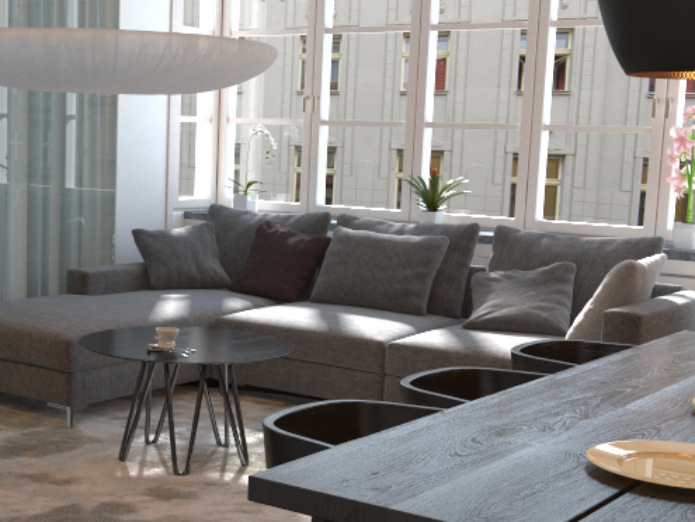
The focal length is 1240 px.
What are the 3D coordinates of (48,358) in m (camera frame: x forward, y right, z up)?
(5.24, -1.29, -0.42)

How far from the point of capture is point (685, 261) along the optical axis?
604 centimetres

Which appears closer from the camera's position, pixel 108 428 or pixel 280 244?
pixel 108 428

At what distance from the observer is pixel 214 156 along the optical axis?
7.79 meters

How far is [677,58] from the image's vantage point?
2182mm

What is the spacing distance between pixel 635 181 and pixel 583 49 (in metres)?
7.00

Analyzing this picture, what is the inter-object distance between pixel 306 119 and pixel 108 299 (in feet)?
6.28

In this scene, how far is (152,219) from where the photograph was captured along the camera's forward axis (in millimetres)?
7343

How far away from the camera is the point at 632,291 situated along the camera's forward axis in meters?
5.20

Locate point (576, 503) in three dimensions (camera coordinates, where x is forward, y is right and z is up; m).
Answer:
(2.16, 0.39, -0.42)

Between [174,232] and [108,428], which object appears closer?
[108,428]

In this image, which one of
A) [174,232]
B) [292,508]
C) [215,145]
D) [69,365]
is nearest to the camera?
[292,508]

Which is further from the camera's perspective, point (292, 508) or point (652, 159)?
point (652, 159)

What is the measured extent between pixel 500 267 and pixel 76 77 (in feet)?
7.86

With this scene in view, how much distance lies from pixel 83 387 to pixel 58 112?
1932mm

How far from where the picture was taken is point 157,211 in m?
7.38

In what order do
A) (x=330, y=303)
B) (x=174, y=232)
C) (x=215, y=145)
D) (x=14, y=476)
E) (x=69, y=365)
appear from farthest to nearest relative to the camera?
(x=215, y=145) → (x=174, y=232) → (x=330, y=303) → (x=69, y=365) → (x=14, y=476)

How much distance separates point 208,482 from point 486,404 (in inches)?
73.3

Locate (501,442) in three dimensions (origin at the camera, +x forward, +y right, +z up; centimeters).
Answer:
(257, 31, -37)

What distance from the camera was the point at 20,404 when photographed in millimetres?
5632

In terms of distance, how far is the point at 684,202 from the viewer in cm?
5980

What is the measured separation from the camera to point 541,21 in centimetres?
668

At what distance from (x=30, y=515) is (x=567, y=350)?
183 cm
